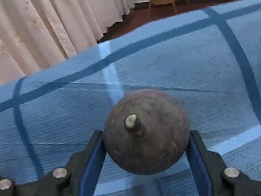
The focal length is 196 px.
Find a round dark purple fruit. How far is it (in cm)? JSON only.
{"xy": [147, 132], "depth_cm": 9.1}
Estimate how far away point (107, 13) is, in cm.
186.9
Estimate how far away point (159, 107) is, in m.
0.098
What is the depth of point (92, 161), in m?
0.084
